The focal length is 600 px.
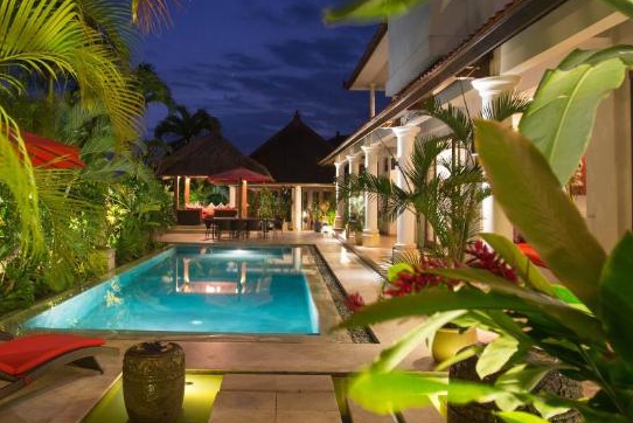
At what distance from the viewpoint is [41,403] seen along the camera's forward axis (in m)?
4.35

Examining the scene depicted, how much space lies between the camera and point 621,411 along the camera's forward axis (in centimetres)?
116

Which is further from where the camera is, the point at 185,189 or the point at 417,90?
the point at 185,189

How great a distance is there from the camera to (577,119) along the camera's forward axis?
1.61 metres

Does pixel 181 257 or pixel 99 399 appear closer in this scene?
pixel 99 399

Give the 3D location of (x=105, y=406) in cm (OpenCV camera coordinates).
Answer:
(-162, 148, 456)

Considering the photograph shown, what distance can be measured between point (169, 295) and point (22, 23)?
362 inches

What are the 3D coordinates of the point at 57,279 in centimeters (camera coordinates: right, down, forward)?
(-116, 30, 261)

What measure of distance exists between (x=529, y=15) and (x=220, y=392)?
13.7ft

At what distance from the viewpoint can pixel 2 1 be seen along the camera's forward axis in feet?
7.13

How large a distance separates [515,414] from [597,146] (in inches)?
262

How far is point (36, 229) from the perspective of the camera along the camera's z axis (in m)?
1.66

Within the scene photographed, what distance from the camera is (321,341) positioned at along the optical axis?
6.27 meters

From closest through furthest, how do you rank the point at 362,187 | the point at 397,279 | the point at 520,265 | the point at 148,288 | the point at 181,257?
the point at 520,265
the point at 397,279
the point at 362,187
the point at 148,288
the point at 181,257

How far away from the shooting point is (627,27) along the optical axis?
605 cm

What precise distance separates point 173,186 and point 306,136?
25.3 ft

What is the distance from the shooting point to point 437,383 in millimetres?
1114

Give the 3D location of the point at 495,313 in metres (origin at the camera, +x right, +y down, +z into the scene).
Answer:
(0.35, 0.20, 1.22)

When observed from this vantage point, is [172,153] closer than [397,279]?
No

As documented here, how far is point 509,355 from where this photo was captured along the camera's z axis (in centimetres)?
141

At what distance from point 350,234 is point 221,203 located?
17.3m

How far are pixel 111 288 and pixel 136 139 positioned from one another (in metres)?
8.33

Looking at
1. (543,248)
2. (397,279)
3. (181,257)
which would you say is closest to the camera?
(543,248)
